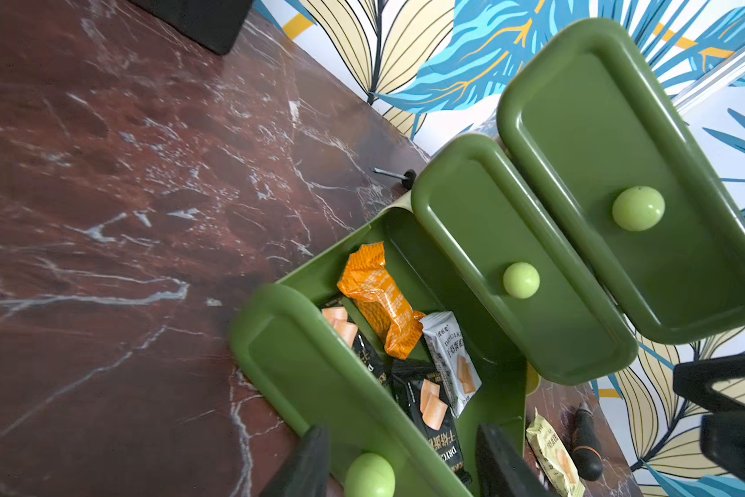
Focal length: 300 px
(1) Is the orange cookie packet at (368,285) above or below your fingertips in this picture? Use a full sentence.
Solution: In the picture, the orange cookie packet at (368,285) is above the fingertips.
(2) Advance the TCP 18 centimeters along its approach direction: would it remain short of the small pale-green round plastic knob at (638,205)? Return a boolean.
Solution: false
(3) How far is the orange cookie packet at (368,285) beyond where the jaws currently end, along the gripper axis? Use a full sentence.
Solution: The approach depth from the fingertips to the orange cookie packet at (368,285) is about 13.4 centimeters.
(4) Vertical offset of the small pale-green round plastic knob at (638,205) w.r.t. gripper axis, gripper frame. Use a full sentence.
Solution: Seen from the wrist camera, the small pale-green round plastic knob at (638,205) sits off the gripper axis vertically, at 4.1 centimeters up.
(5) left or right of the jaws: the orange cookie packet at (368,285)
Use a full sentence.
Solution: The orange cookie packet at (368,285) lies to the gripper's left.
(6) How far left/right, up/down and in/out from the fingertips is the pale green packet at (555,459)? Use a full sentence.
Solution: Relative to the jaws and in their own frame, the pale green packet at (555,459) is 16.7 centimeters to the right, 23.2 centimeters down and 13.7 centimeters forward.
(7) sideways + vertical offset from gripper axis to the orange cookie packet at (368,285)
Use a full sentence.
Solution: The in-plane displacement from the gripper axis to the orange cookie packet at (368,285) amounts to 2.5 centimeters to the left and 2.6 centimeters down.
